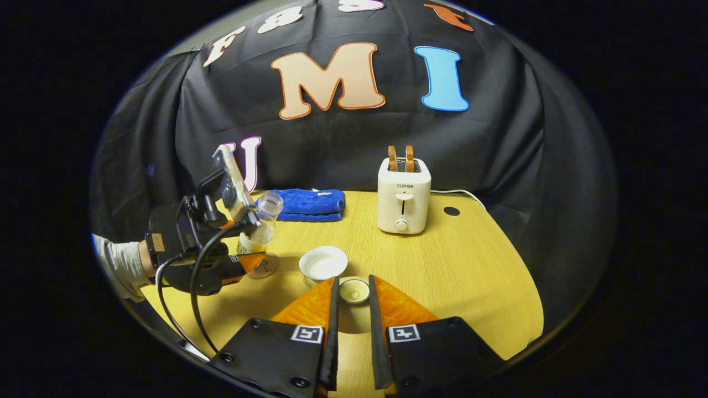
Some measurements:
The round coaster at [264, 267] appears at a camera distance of 13.0 in.
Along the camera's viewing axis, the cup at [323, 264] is 12.4 in out.
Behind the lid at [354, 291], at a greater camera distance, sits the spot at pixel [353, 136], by 18.8 in.
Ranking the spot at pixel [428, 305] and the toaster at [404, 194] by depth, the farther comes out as the toaster at [404, 194].
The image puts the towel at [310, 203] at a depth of 23.5 in.
